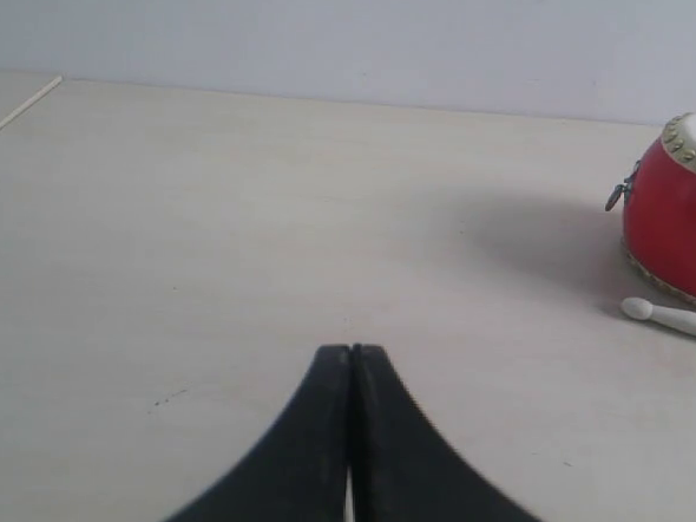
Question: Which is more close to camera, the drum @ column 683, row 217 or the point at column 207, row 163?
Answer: Closer: the drum @ column 683, row 217

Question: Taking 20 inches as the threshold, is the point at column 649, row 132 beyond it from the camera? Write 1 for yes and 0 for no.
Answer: 1

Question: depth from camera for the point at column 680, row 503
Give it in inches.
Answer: 11.7 inches or so.

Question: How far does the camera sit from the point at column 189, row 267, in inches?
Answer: Maybe 16.7 inches.

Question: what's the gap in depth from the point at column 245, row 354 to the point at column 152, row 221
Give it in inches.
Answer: Close to 4.2 inches.

